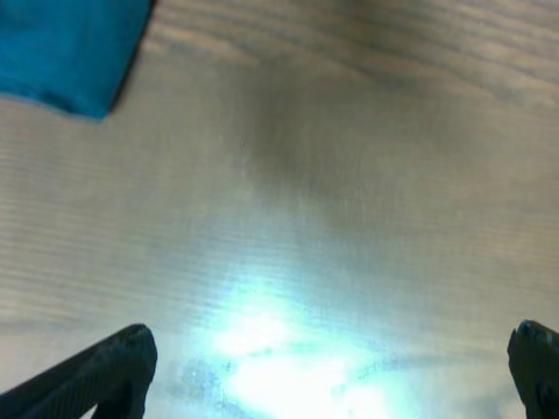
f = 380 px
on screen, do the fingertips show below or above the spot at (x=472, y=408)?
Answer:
above
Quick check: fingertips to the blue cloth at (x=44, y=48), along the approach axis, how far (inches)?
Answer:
5.6 inches
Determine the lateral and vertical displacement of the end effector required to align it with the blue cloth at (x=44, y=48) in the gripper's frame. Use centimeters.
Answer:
left 15.1 centimeters and up 6.2 centimeters
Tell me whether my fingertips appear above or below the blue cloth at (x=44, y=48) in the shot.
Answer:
below
